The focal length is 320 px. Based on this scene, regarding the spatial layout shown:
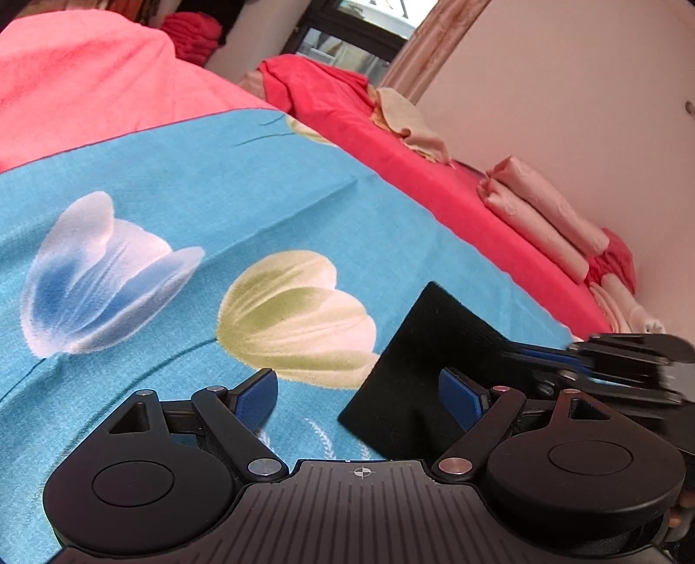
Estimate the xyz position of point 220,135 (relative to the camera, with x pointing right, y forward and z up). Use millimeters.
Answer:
(-159, 314, 181)

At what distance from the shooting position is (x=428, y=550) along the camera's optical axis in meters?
0.039

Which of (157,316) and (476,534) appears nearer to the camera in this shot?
(476,534)

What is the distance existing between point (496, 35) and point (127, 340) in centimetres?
170.3

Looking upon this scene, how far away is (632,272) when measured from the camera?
3.679 feet

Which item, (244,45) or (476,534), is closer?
(476,534)

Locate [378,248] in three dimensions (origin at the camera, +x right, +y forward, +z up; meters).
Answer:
(0.020, 0.328, 0.046)

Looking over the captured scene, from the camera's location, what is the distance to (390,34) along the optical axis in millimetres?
1338

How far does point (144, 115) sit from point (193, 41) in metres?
1.681

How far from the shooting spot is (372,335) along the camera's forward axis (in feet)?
0.805

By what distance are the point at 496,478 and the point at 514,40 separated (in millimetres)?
1701

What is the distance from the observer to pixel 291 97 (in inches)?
32.61

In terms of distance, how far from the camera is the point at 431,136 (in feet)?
3.448

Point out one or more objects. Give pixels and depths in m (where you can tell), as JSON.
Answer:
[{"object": "pink blanket", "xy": [87, 83]}, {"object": "black fabric pants", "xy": [428, 347]}, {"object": "red bed cover", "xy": [391, 143], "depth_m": 0.899}]

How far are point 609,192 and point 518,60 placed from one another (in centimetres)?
77.2

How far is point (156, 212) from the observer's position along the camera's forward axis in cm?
19.3

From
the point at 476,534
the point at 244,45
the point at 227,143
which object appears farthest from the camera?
the point at 244,45

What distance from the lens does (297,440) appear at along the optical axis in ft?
0.480
